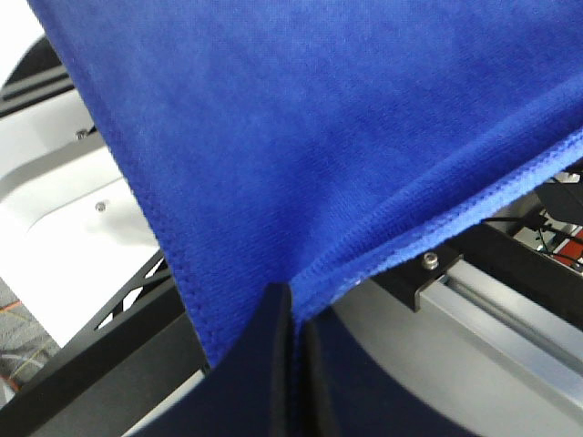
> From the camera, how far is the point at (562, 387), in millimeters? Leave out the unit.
231
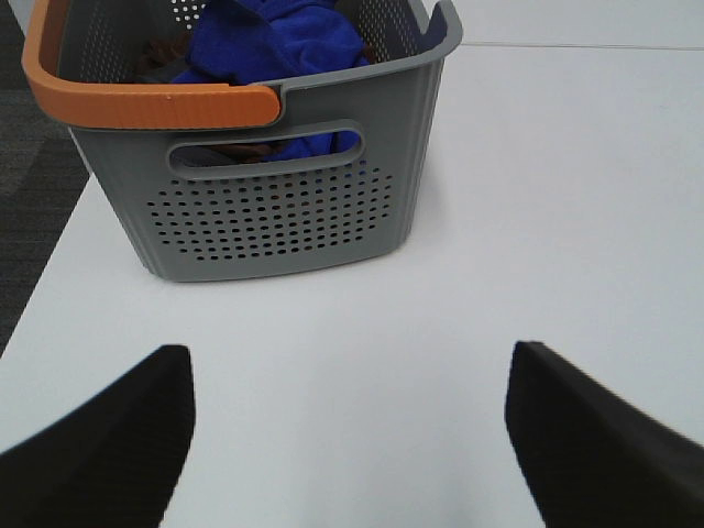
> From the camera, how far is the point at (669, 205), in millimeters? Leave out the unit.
508
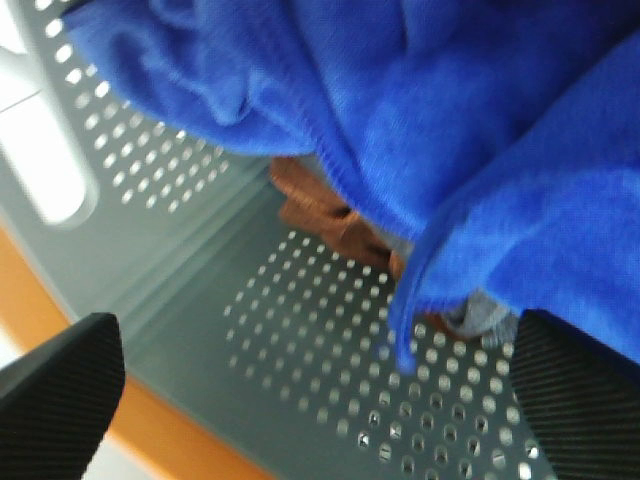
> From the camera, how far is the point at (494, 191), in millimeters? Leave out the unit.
145
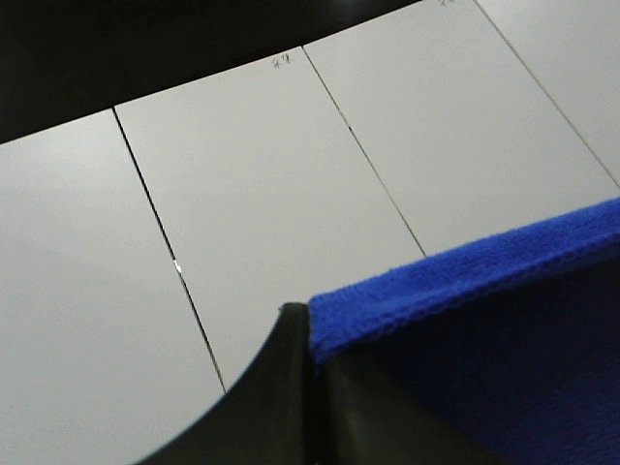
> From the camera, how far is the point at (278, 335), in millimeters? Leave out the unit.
98
